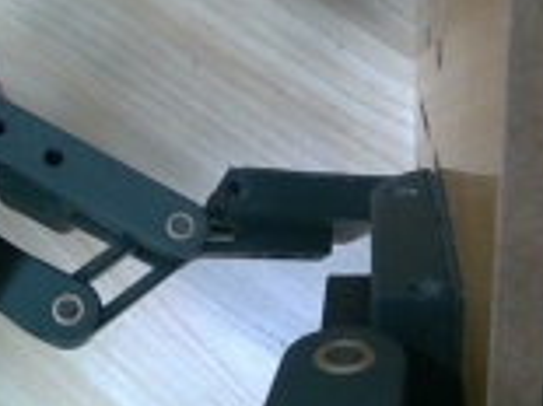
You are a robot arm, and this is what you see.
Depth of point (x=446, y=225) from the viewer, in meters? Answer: 0.090 meters.
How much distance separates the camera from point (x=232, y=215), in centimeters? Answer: I'd say 13.8 centimeters.
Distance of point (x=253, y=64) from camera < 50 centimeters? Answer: Yes
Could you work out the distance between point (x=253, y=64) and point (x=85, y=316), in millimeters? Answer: About 130 millimeters, straight-line.
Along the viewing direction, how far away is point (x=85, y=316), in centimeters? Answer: I'd say 12.9 centimeters.
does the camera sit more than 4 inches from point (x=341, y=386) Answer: No
